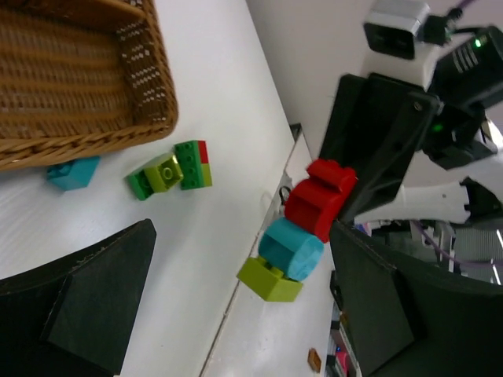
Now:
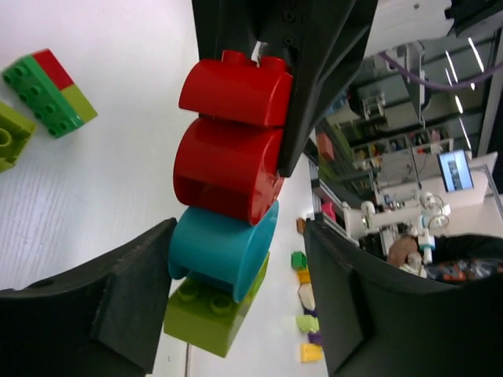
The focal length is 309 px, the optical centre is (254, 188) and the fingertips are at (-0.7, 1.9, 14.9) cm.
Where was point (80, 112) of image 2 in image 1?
[204, 179]
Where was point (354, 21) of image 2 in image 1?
[391, 174]
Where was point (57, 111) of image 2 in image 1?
[194, 174]
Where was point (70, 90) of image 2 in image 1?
[205, 165]
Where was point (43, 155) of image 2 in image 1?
[171, 196]
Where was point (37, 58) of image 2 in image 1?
[199, 142]
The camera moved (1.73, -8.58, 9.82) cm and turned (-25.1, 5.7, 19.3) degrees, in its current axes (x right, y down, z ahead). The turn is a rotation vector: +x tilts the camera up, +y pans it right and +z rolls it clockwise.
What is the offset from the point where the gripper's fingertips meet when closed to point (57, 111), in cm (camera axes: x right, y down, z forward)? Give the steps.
Same point in image 1: (194, 174)
Lens distortion: small
Without the rotation = (194, 174) rotated by (25.1, -5.7, -19.3) degrees = (126, 57)
Disparity in x = 126 - 57 = 69 px
Pixels from centre = 126 - 254 = -128 px
Depth = (focal length · move right - pixels from centre · move ahead) / disparity = (309 · 1.73 - (-128) · 9.82) / 69 = (534.57 - (-1256.96)) / 69 = 1791.53 / 69 = 26.0 cm
Right of the camera ≈ -16.7 cm
Down from the camera ≈ -6.6 cm
Offset = (right, down, depth) - fingertips = (-16.7, -6.6, 26.0) - (-0.7, 1.9, 14.9) = (-16.0, -8.5, 11.1) cm
Between the fingers? no
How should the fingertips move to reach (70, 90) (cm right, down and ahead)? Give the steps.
Same point in image 1: (205, 165)
Lens distortion: small
Without the rotation = (205, 165) rotated by (25.1, -5.7, -19.3) degrees = (134, 42)
Disparity in x = 134 - 70 = 64 px
Pixels from centre = 134 - 254 = -120 px
Depth = (focal length · move right - pixels from centre · move ahead) / disparity = (309 · 1.73 - (-120) · 9.82) / 64 = (534.57 - (-1178.4)) / 64 = 1712.97 / 64 = 26.8 cm
Right of the camera ≈ -16.1 cm
Down from the camera ≈ -8.7 cm
Offset = (right, down, depth) - fingertips = (-16.1, -8.7, 26.8) - (-0.7, 1.9, 14.9) = (-15.4, -10.6, 11.9) cm
Between the fingers? no
